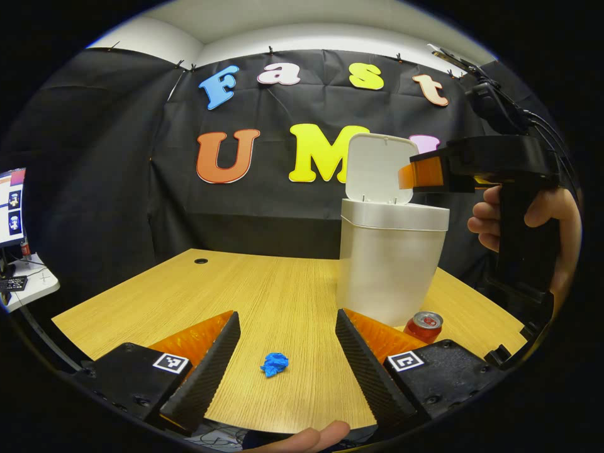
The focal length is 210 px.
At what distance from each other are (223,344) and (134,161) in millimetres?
985

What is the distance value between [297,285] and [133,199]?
81.9 cm

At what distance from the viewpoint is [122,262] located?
602 millimetres

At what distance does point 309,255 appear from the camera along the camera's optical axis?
2.622 feet

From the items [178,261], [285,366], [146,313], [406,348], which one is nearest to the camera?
[406,348]

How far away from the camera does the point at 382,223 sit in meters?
0.286

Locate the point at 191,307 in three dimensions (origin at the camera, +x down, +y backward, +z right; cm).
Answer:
(20.3, -36.3, -24.3)

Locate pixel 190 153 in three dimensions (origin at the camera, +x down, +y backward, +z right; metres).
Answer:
(-0.377, -0.743, -0.489)

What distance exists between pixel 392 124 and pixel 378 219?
2.644ft

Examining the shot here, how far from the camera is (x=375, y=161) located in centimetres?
45.0

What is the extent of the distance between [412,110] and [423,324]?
3.519ft

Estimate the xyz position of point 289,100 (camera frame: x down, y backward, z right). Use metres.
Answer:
(-0.649, -0.742, -0.046)

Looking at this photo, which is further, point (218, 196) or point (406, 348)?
point (218, 196)

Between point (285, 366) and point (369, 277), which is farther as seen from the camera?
point (369, 277)

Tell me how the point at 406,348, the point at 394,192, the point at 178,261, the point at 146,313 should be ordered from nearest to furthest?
the point at 406,348, the point at 146,313, the point at 394,192, the point at 178,261

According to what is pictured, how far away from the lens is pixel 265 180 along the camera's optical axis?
0.774m

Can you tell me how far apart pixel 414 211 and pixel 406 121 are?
2.724 feet

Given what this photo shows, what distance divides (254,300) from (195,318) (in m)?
0.148

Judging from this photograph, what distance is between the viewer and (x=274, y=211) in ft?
2.569

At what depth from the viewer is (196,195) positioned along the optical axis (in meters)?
0.761

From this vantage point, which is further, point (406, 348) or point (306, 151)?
point (306, 151)

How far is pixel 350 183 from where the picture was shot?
46.9 centimetres

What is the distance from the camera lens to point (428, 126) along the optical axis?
732mm
